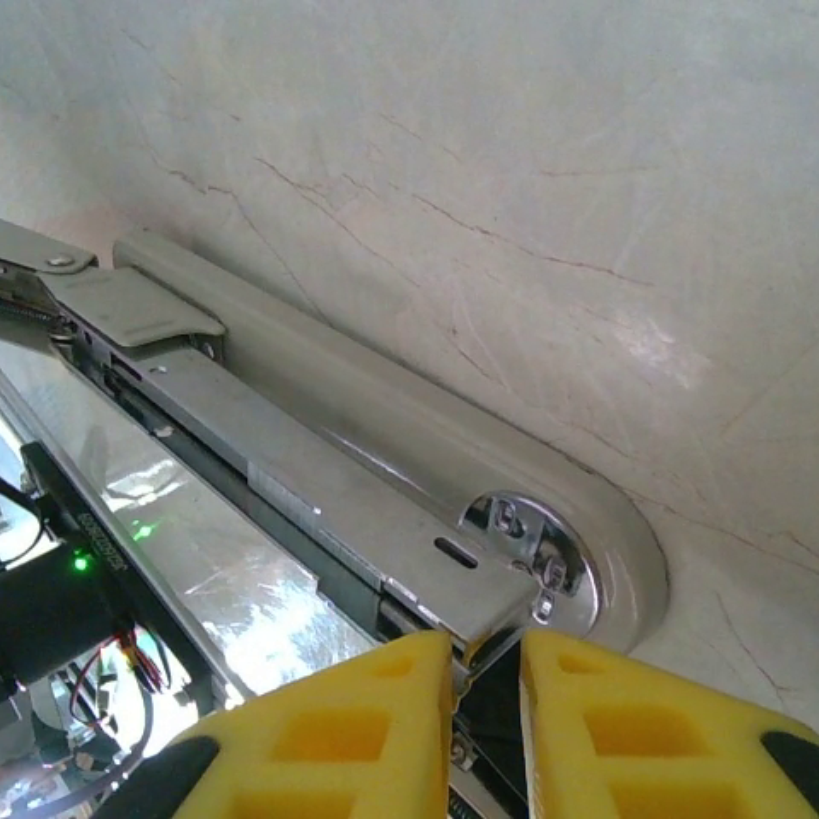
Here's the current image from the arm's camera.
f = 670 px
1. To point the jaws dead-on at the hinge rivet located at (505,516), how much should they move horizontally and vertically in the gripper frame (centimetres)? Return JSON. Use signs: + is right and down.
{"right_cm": 0.3, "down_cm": -1.1}
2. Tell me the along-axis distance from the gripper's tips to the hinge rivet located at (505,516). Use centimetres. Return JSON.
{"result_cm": 2.0}
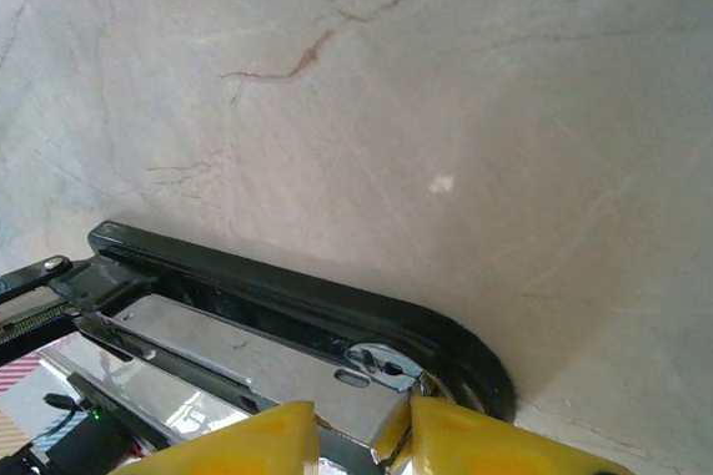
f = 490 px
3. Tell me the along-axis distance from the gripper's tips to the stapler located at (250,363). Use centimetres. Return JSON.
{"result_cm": 2.1}
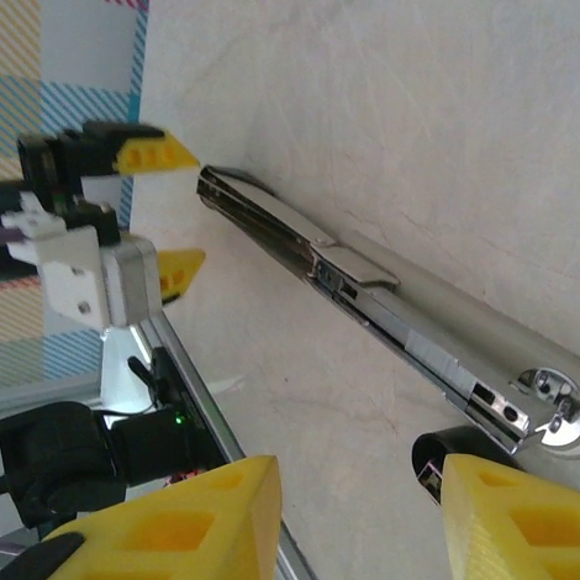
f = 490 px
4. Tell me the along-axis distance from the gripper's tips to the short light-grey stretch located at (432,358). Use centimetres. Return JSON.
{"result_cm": 8.8}
